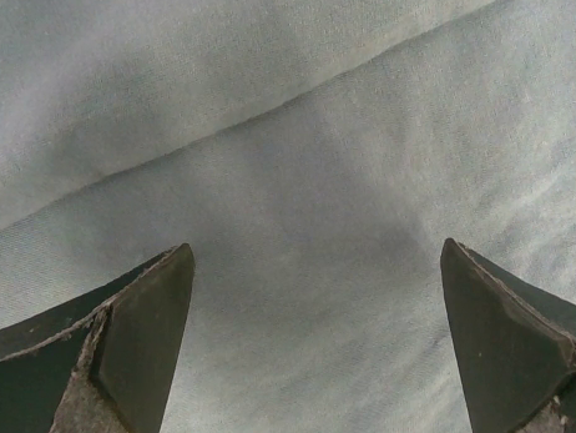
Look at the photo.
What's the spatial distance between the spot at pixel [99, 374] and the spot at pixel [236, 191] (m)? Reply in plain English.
Roughly 0.077 metres.
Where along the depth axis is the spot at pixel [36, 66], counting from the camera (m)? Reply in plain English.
Close to 0.143 metres.
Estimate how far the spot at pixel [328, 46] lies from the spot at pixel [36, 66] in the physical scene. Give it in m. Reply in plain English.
Around 0.085 metres, point to point.
